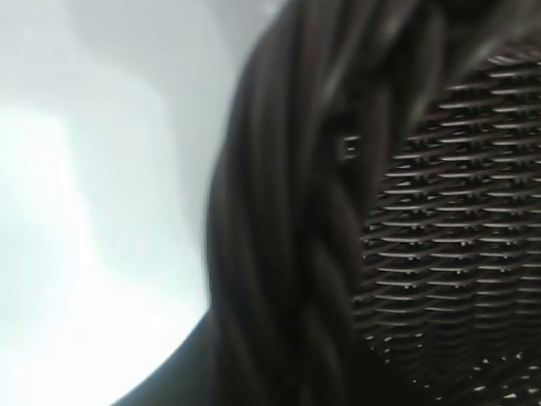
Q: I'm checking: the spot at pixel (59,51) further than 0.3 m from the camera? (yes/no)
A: no
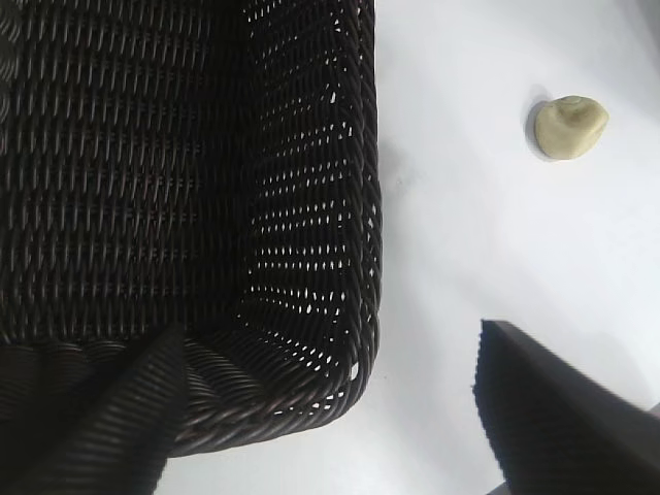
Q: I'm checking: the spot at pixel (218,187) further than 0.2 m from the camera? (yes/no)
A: yes
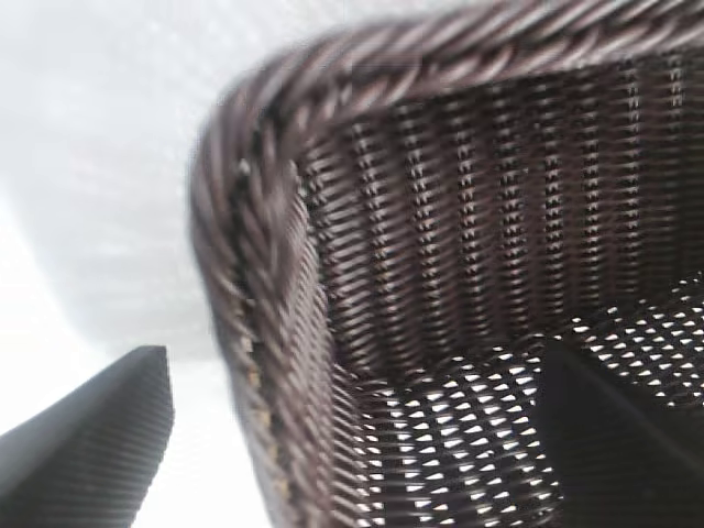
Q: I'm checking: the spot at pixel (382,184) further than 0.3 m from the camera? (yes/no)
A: no
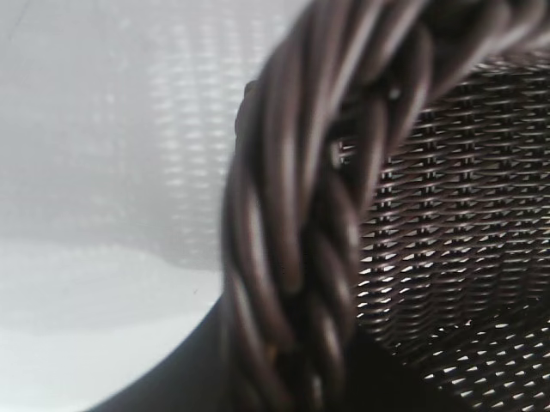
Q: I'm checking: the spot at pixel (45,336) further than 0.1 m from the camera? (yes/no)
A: yes
